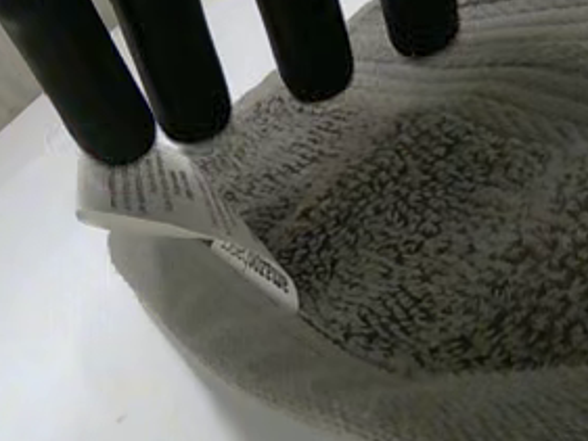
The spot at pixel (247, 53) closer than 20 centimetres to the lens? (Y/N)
N.

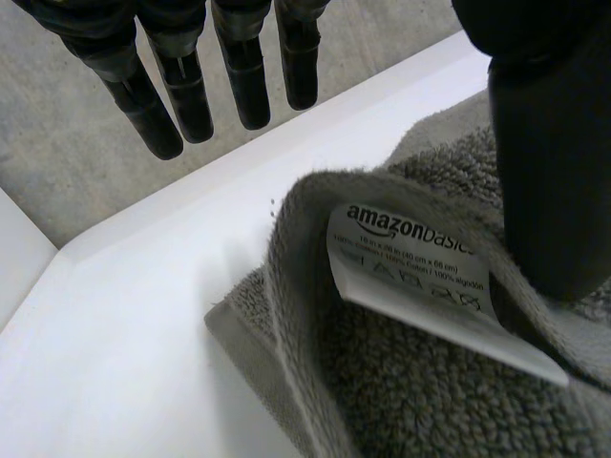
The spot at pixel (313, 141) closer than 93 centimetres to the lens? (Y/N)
Y.

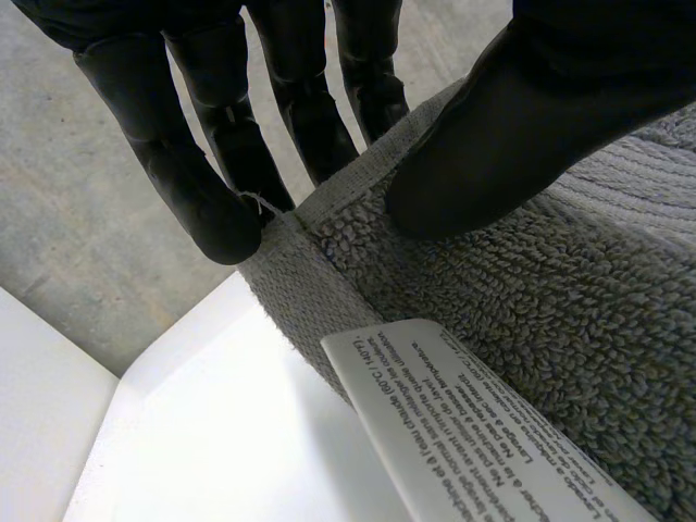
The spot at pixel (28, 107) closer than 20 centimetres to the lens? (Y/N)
N.

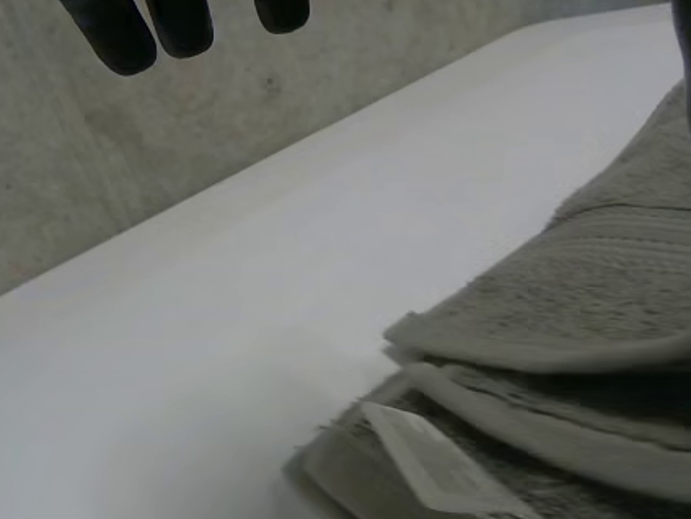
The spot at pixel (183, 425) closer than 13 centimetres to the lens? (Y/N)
N.

